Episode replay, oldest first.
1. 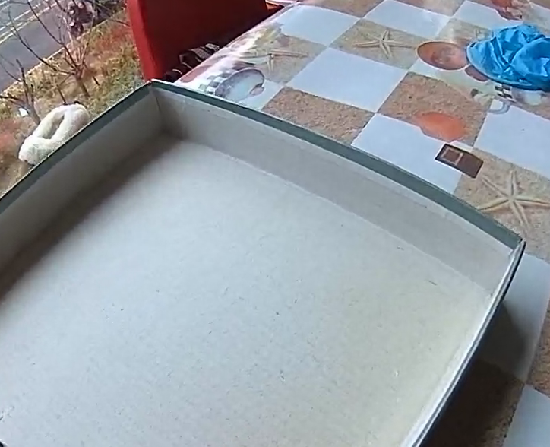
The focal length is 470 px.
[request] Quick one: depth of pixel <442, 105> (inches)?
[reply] In camera coordinates, pixel <442, 105> has a depth of 11.3 inches.
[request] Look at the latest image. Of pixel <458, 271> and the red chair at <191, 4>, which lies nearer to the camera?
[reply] Between pixel <458, 271> and the red chair at <191, 4>, the one closer to the camera is pixel <458, 271>.
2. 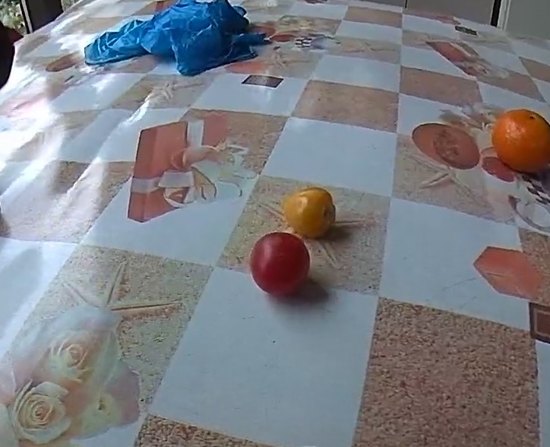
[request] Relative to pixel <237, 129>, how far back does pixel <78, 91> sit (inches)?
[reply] The extra depth of pixel <78, 91> over pixel <237, 129> is 2.7 inches.
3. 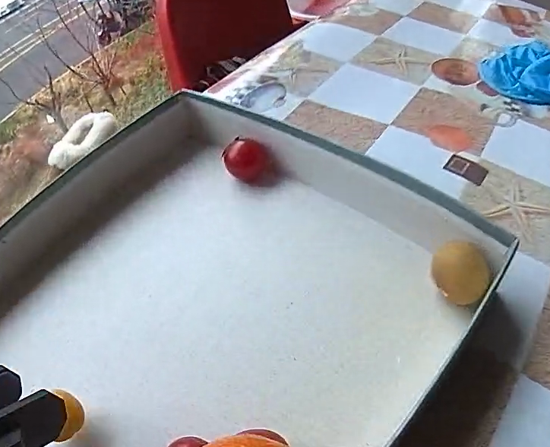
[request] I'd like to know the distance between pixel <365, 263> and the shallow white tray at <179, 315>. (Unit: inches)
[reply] The distance separating pixel <365, 263> and the shallow white tray at <179, 315> is roughly 3.5 inches.
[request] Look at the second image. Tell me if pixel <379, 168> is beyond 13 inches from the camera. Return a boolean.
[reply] false
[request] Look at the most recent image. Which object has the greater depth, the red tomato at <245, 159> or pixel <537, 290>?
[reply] Comparing how far the red tomato at <245, 159> and pixel <537, 290> are from the camera, the farther is the red tomato at <245, 159>.
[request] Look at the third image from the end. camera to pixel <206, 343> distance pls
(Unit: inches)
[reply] Measured from the camera, pixel <206, 343> is 6.9 inches away.
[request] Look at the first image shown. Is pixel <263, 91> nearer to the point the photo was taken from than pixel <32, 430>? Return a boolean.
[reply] false
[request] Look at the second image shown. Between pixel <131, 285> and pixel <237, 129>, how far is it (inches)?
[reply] From pixel <237, 129> to pixel <131, 285> it is 5.0 inches.
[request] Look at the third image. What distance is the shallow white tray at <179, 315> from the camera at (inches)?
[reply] The shallow white tray at <179, 315> sits 8.0 inches from the camera.
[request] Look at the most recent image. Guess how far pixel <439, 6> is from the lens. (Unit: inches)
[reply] Seen from the camera, pixel <439, 6> lies at a depth of 18.1 inches.
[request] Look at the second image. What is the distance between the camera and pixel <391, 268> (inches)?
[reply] Along the camera's viewing axis, pixel <391, 268> is 7.1 inches out.
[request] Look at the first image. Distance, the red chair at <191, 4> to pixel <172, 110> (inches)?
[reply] Going straight from the red chair at <191, 4> to pixel <172, 110> covers 27.4 inches.
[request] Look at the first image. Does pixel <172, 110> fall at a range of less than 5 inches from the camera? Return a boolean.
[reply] false
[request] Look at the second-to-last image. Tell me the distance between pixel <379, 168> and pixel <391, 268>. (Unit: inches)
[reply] In the real scene, pixel <379, 168> and pixel <391, 268> are separated by 2.9 inches, point to point.
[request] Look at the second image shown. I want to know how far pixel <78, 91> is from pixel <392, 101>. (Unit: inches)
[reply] Straight-line distance, pixel <78, 91> to pixel <392, 101>: 9.1 inches.
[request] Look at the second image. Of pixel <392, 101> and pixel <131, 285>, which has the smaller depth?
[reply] Checking pixel <392, 101> against pixel <131, 285>, the one with less depth is pixel <131, 285>.
